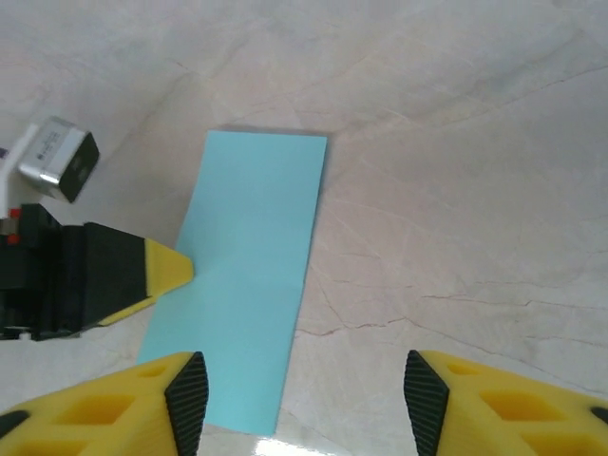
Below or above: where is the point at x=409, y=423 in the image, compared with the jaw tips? Below.
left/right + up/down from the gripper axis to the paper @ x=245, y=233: Left: 1.6in, down: 1.8in.
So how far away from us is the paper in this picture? 10.3in.
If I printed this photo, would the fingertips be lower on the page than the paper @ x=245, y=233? Yes.
